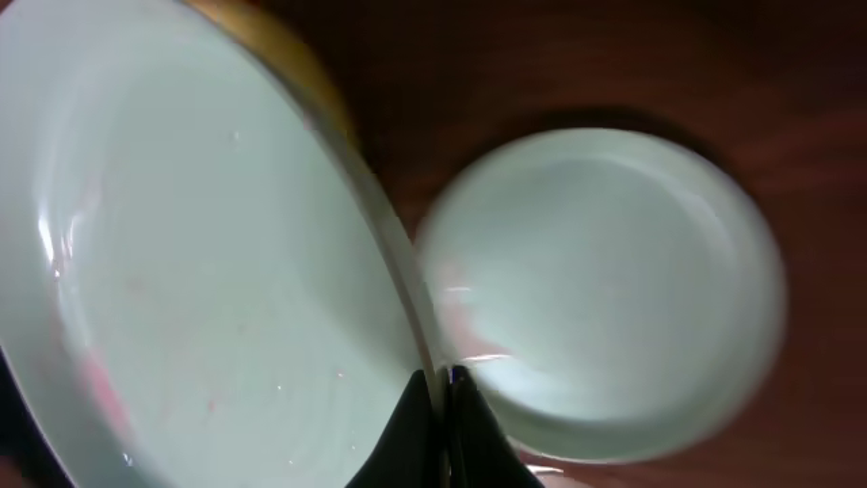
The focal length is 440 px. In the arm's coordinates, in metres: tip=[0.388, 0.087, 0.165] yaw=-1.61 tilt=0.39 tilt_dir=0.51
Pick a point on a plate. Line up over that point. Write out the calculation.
Plate: at (600, 258)
Going straight down, the gripper lands at: (490, 274)
Offset right in the image ≈ 0.061 m
Offset up in the image ≈ 0.011 m
Image right, in the arm's axes = (cos(yaw), sin(yaw)) = (cos(-1.61), sin(-1.61)) = (-0.039, -0.999)
Image up, in the arm's axes = (-sin(yaw), cos(yaw)) = (0.999, -0.039)
Move = offset right × image right + offset up × image up = 0.061 × (-0.039, -0.999) + 0.011 × (0.999, -0.039) = (0.009, -0.061) m
Target = tip + move = (0.388, 0.087) + (0.009, -0.061) = (0.397, 0.026) m
Distance to move = √(0.009² + (-0.061)²) = 0.062 m
Lined up before moving (within 0.02 m)? 0.062 ≥ 0.02, so no
